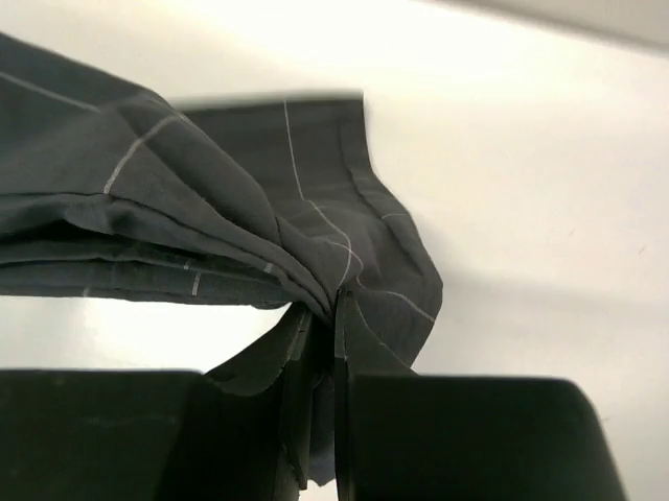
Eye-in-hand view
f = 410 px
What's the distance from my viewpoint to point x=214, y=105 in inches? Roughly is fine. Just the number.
14

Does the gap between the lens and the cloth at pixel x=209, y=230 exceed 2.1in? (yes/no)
Yes

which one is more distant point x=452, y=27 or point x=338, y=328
point x=452, y=27

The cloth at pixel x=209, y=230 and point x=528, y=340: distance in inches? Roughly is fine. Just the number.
13

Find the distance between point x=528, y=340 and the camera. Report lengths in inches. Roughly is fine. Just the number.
14

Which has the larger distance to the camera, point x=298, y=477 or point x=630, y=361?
point x=630, y=361

